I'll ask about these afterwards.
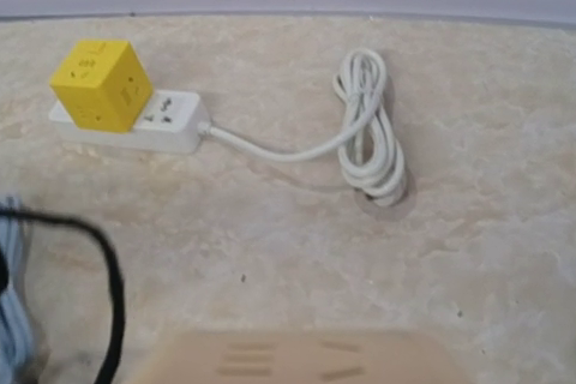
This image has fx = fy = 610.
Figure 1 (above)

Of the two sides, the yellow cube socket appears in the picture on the left.
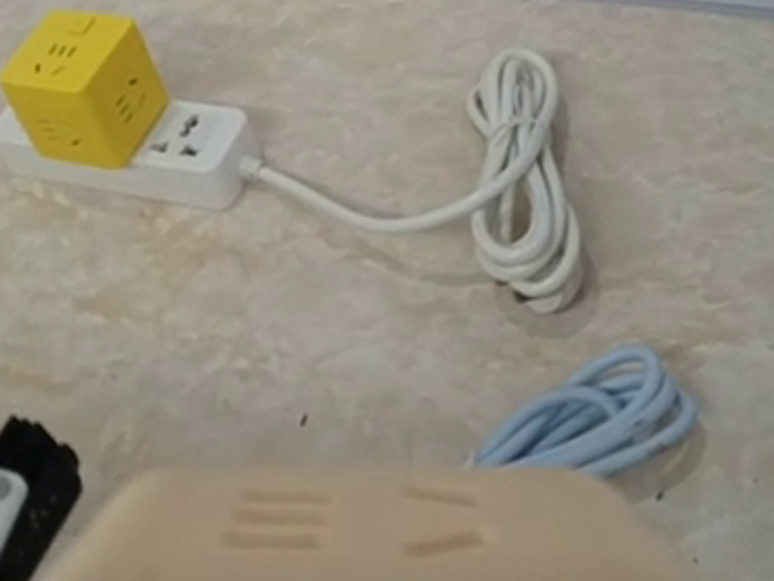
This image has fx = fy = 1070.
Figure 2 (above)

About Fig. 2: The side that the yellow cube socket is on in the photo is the left.
